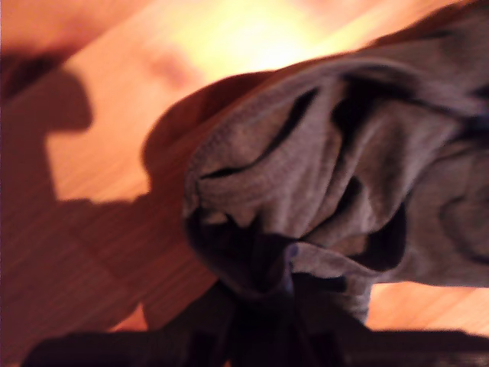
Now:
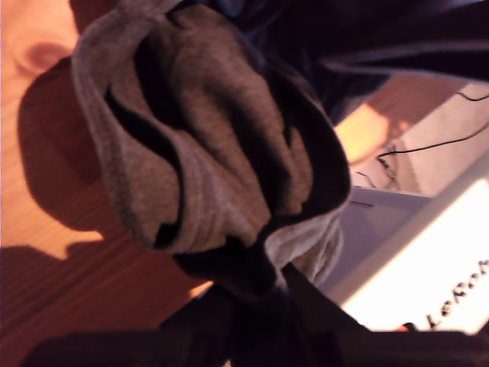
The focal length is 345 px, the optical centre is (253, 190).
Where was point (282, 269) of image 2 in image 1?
on the gripper
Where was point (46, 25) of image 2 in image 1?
hidden
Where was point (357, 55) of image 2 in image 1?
moved
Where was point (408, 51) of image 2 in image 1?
moved
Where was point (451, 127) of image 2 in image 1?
out of view
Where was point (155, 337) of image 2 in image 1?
on the gripper
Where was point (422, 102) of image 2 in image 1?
out of view
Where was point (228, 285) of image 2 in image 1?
on the gripper
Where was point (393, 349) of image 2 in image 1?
on the gripper
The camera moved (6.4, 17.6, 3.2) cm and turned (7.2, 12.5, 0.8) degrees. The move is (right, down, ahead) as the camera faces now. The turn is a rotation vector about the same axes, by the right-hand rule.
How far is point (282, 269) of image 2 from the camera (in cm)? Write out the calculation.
Match in image 1: it moves with the camera, so can't triangulate
Estimated depth ~ 11.2 cm
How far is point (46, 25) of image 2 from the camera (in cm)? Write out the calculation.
Match in image 1: hidden, so can't triangulate
Estimated depth ~ 15.2 cm
